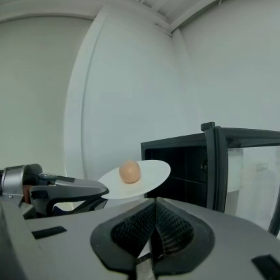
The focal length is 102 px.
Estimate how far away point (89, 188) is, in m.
0.116
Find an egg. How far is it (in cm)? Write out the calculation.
Pixel: (130, 171)
Opposite edges: (121, 176), (139, 167)
Size in the image = √((139 - 121)² + (176 - 167)²) = 20 px
Real size ≈ 3.3 cm
Distance from the camera = focal length · real size / size in the image = 102 · 3.3 / 20 = 16.8 cm
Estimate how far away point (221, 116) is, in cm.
73.6
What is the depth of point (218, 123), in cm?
75.8
